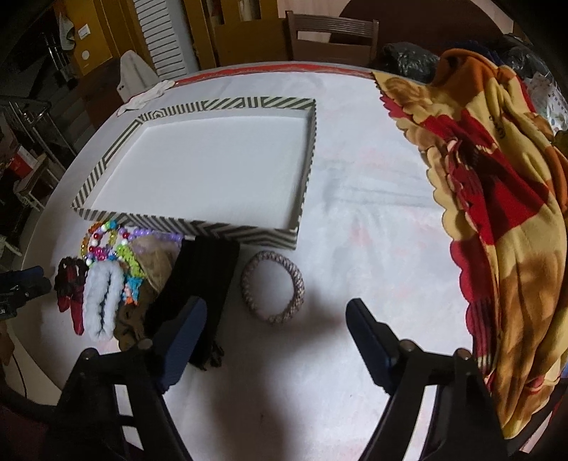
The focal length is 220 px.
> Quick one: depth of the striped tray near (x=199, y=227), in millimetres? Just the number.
183
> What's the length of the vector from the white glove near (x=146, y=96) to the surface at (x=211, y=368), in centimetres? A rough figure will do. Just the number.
67
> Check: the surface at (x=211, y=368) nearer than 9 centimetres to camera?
no
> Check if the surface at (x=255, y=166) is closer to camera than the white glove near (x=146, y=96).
yes
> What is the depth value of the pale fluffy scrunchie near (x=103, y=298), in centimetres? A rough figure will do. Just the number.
15
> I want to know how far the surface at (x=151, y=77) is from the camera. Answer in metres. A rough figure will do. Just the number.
0.72
